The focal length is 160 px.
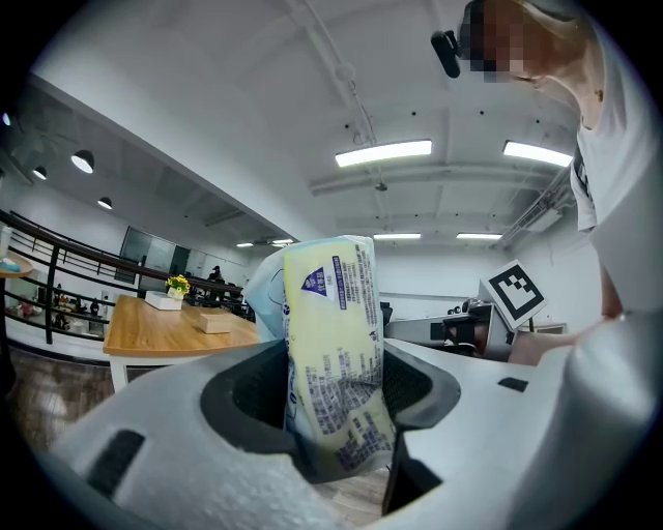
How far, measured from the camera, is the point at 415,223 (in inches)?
152.74

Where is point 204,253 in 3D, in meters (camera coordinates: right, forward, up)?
(-5.349, 5.598, 0.501)

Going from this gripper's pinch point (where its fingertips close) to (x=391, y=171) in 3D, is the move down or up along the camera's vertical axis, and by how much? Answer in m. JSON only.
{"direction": "up", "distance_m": 1.824}

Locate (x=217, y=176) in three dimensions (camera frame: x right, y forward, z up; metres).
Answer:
(-1.411, 1.542, 1.100)

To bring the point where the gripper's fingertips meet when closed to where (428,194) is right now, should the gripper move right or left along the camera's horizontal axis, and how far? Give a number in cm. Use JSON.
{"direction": "right", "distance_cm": 219.3}

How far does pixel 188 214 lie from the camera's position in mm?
5065

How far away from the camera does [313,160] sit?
2.808 metres

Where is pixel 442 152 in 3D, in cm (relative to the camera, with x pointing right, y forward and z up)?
(193.8, 202.2, 194.8)

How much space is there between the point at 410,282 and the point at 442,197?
2.730 meters

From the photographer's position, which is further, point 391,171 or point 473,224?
point 473,224

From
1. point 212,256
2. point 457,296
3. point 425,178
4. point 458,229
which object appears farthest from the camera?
point 212,256

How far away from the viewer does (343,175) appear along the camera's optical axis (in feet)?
10.120

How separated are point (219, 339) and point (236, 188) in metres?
1.968

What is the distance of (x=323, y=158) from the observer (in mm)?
2736

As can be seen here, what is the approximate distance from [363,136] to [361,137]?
0.040 m

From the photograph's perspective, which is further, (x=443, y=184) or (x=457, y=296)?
(x=457, y=296)

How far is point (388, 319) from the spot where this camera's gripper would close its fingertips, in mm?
4489

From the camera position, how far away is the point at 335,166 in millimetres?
2876

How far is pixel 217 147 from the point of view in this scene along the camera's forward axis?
145.8cm

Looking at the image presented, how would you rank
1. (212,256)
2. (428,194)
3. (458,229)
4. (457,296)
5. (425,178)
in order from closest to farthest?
(425,178), (428,194), (458,229), (457,296), (212,256)

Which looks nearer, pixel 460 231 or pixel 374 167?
pixel 374 167

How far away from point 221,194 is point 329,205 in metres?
2.870

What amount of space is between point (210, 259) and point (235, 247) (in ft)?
3.884

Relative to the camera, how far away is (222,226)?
5.835 m

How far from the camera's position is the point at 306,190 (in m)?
3.299

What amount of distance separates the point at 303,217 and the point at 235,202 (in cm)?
156.7

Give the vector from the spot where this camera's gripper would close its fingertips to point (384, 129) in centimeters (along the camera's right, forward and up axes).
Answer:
(84.4, 183.9, 219.0)
